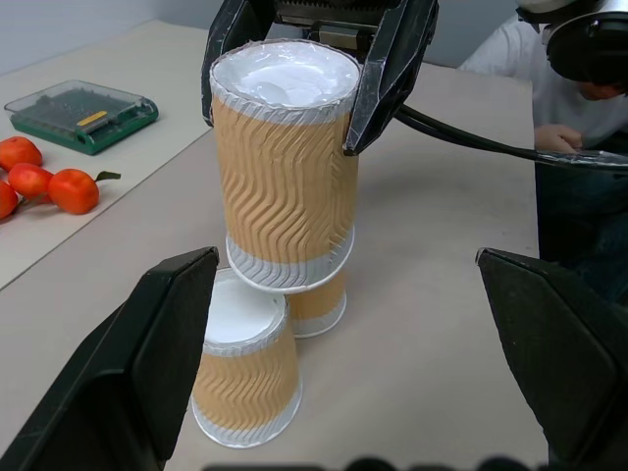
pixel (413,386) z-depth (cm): 24.1
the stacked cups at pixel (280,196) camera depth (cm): 14.4
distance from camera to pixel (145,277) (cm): 7.5
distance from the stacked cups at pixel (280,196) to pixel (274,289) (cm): 4.9
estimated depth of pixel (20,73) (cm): 62.3
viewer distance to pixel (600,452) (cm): 6.3
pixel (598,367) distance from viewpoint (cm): 6.2
